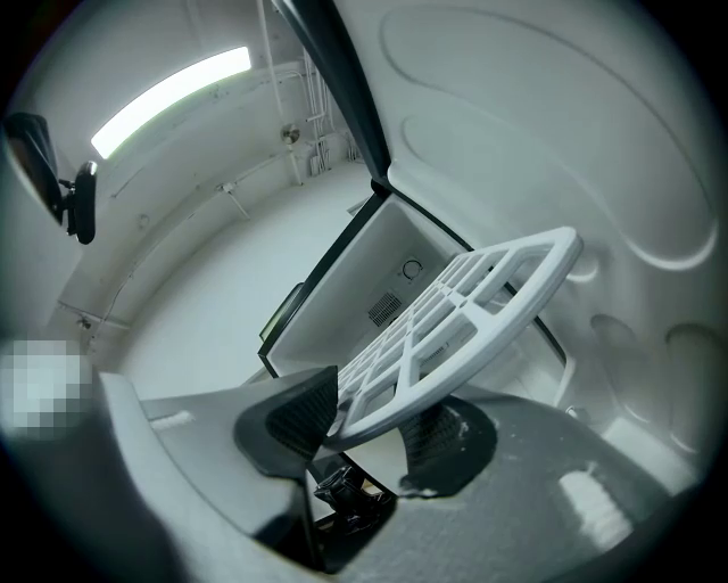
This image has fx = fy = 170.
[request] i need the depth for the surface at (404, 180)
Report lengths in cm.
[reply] about 12.4 cm
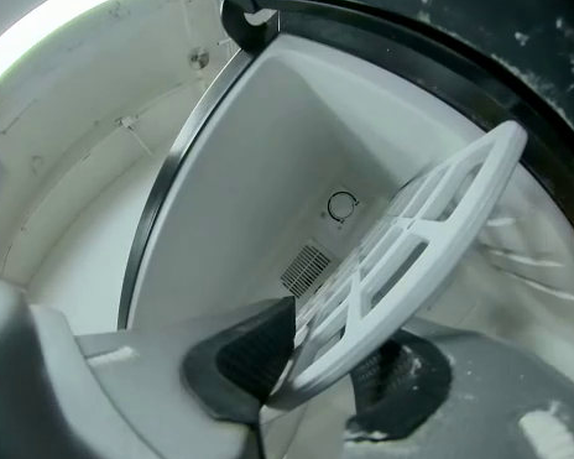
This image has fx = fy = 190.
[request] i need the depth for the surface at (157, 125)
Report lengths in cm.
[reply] about 144.9 cm
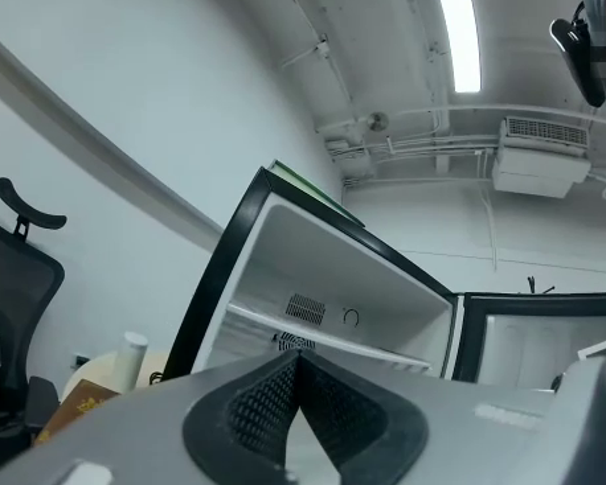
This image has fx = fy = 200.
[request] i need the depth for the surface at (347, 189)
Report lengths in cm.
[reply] about 271.0 cm
